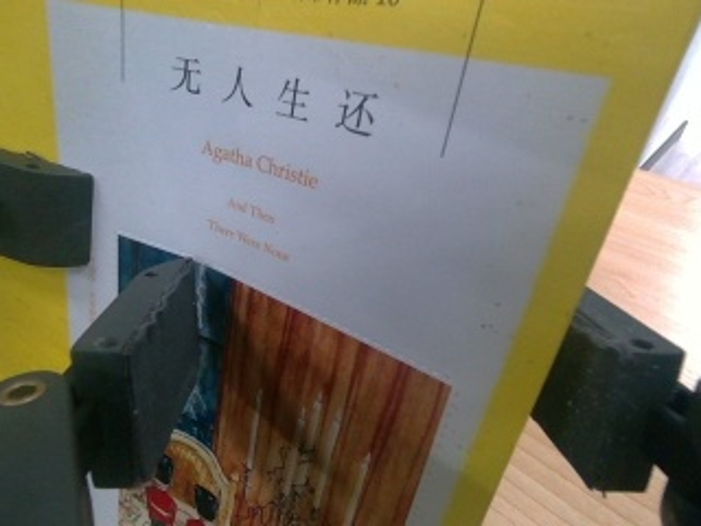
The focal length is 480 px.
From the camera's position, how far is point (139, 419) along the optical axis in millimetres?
65

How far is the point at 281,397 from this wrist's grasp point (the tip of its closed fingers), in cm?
3.0

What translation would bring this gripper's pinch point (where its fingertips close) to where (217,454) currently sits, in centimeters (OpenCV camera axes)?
(-3.4, 4.5, 1.1)

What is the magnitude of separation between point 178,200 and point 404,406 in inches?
2.76

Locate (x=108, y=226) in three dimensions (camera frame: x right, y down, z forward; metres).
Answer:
(-0.063, -0.009, 0.118)

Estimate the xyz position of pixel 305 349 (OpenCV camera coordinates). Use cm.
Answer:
(-0.9, 1.7, 9.6)

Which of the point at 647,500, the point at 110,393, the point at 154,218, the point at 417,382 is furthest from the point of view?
the point at 647,500

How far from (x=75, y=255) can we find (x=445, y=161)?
101 millimetres

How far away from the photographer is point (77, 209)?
4.59 inches

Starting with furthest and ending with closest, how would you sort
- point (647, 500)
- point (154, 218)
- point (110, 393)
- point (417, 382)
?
point (647, 500) → point (154, 218) → point (417, 382) → point (110, 393)

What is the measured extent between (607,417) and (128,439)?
69 mm

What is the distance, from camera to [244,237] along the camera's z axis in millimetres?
91

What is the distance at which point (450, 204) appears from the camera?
0.08 meters

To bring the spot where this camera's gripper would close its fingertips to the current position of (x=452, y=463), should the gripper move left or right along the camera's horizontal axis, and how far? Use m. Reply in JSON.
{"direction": "right", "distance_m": 0.020}

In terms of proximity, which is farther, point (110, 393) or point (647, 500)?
point (647, 500)

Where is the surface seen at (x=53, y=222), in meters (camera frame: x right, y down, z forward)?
(-0.076, -0.010, 0.115)

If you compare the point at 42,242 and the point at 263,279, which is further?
the point at 42,242

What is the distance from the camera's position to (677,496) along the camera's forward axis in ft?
0.23

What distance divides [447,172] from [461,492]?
0.06 meters

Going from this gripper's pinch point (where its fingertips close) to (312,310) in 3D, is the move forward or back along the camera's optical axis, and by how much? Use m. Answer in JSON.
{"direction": "back", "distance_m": 0.023}

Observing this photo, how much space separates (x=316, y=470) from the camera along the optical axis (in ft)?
0.39

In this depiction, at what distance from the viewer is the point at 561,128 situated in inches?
2.67

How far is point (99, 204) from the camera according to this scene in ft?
0.38

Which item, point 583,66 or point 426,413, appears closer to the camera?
point 583,66

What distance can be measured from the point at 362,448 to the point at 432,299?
35 millimetres

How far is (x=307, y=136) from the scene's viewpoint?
0.08m

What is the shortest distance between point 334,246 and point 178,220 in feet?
0.16
